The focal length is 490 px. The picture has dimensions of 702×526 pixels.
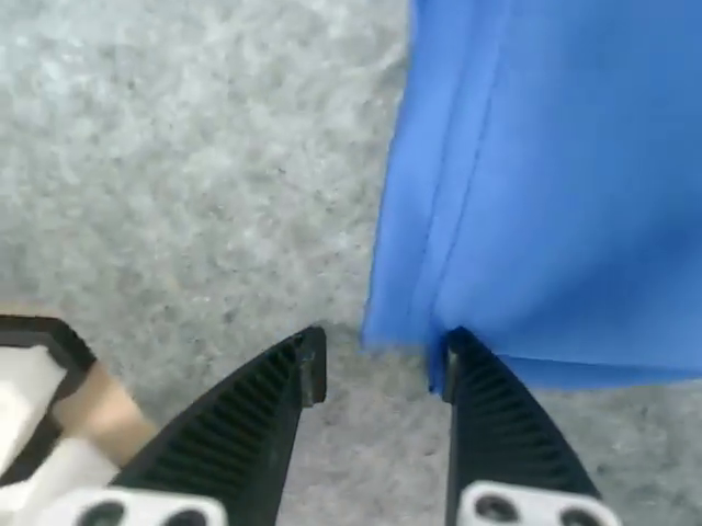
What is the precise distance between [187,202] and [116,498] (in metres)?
0.060

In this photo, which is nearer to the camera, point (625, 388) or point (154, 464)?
point (154, 464)

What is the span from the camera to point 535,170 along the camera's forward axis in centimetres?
10.8

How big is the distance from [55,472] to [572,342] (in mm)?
135

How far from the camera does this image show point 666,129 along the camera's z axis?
0.342ft

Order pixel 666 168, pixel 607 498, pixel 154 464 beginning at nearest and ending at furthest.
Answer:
1. pixel 154 464
2. pixel 666 168
3. pixel 607 498

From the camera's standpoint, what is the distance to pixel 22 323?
120mm

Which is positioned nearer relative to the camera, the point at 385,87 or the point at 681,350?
the point at 385,87

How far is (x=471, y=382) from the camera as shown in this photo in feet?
0.339

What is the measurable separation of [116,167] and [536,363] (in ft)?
0.362

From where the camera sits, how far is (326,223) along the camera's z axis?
11.1cm

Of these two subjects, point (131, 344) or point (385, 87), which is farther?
point (131, 344)

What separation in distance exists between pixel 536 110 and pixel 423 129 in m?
0.023

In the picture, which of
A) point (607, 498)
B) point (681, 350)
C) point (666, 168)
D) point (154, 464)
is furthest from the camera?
point (607, 498)

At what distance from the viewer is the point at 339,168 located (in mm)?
106

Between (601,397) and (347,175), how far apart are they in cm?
9.2

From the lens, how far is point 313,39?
9.5cm

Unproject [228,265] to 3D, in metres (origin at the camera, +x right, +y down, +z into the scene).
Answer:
(-0.031, 0.000, 0.115)

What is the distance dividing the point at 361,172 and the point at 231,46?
3.5cm

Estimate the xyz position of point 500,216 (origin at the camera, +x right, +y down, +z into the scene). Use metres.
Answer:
(0.031, -0.011, 0.112)

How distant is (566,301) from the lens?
0.399ft

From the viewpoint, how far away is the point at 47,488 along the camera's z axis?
0.396ft

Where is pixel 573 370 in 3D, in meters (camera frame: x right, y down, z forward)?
(0.055, 0.028, 0.130)
